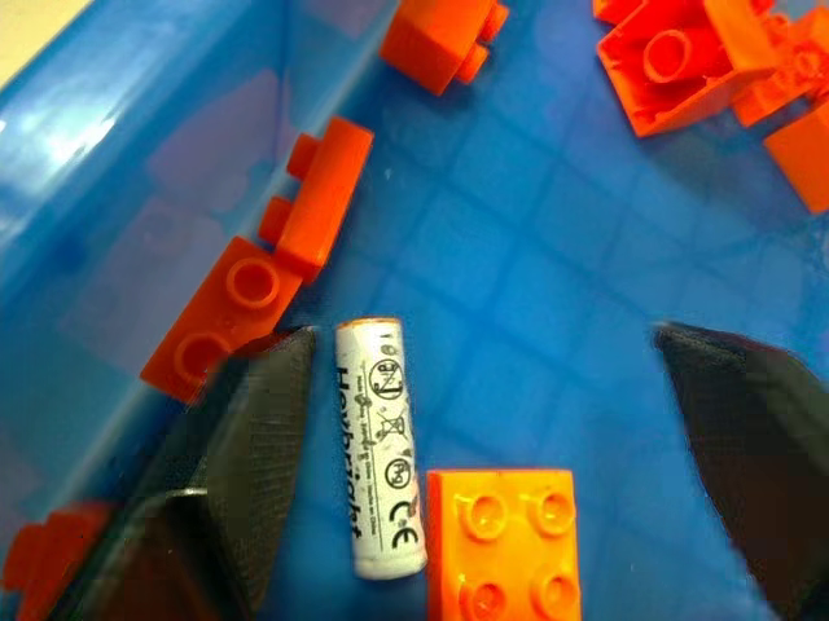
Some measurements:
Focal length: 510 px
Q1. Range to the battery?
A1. 4 inches

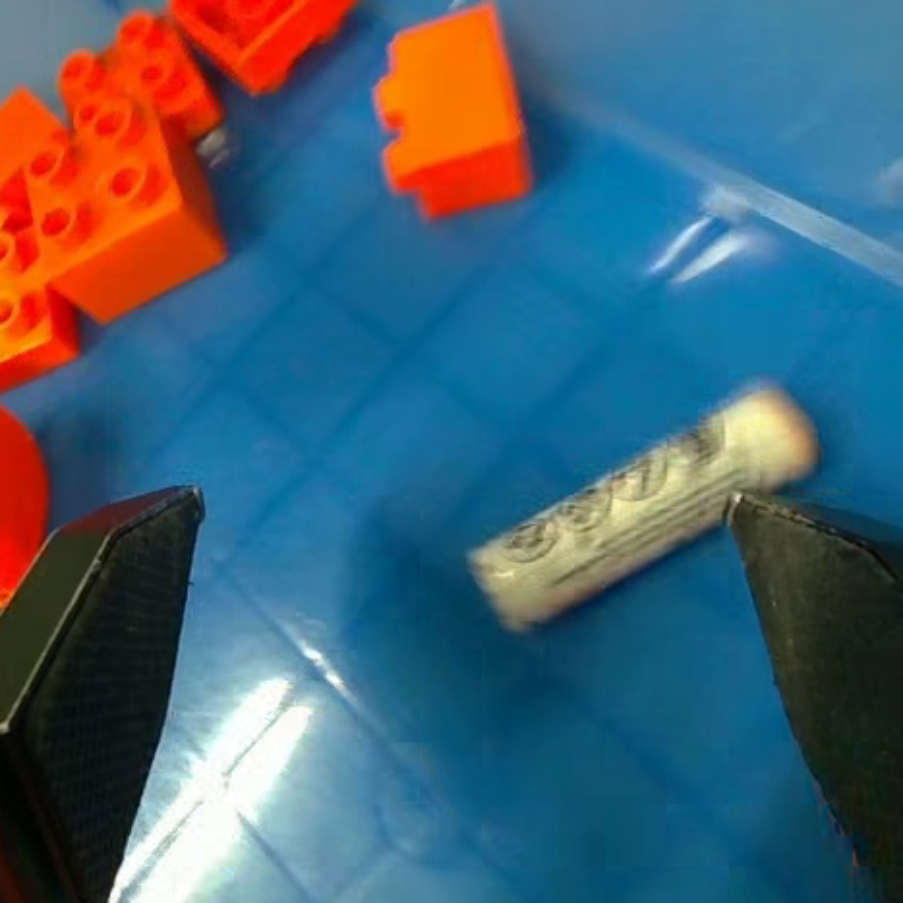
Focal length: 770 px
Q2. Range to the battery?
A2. 4 inches

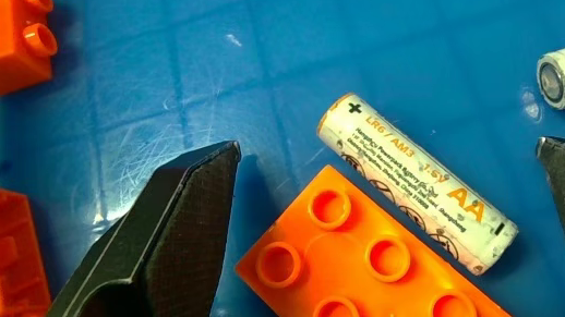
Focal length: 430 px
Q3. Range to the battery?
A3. 4 inches

